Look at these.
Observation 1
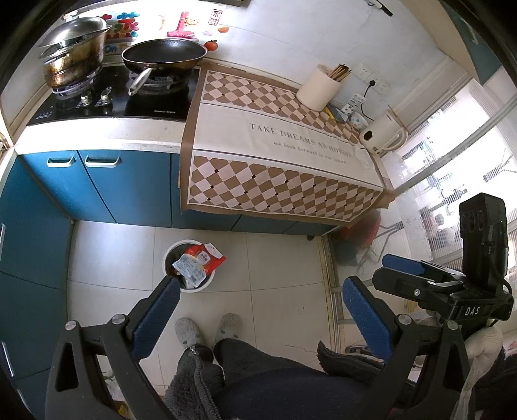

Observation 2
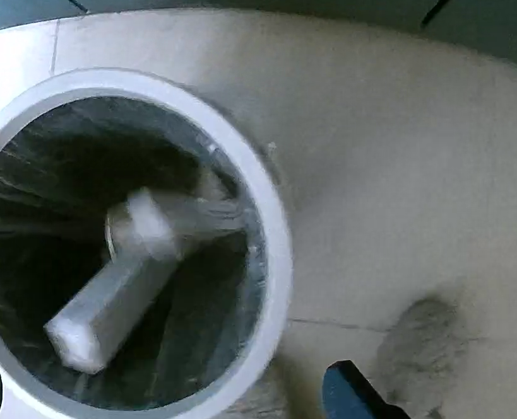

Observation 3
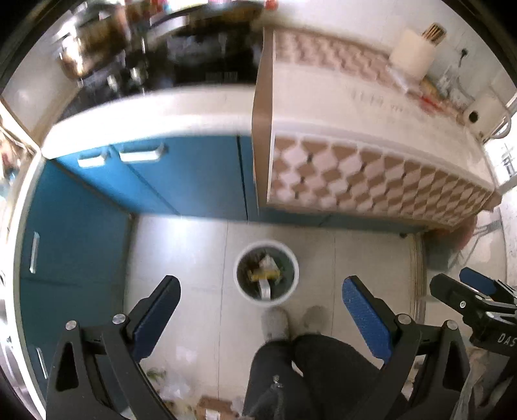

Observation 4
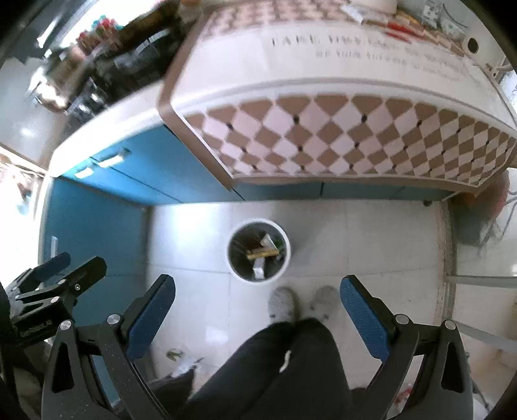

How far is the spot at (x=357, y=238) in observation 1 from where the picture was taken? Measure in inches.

approx. 52 in

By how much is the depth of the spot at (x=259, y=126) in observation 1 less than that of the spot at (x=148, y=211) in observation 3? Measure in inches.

9 in

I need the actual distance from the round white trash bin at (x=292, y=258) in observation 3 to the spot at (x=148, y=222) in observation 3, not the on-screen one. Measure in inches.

approx. 33 in

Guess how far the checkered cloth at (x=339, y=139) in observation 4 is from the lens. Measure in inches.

approx. 14 in

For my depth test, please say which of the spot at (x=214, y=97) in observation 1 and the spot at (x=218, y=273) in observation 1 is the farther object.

the spot at (x=218, y=273) in observation 1

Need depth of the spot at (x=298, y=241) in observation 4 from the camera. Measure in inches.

approx. 37 in

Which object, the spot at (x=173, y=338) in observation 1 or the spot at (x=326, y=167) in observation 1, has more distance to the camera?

the spot at (x=173, y=338) in observation 1

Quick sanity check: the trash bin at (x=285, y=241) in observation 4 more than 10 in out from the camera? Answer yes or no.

yes

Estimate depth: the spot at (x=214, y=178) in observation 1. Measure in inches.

approx. 24 in

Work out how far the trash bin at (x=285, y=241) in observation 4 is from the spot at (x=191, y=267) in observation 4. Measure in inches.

approx. 24 in

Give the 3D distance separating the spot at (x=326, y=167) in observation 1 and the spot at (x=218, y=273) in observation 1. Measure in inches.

approx. 34 in

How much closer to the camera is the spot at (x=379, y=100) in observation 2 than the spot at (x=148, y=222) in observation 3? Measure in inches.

23 in

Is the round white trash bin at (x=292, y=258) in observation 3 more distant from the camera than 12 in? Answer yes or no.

yes

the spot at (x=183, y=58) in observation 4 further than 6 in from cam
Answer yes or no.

yes

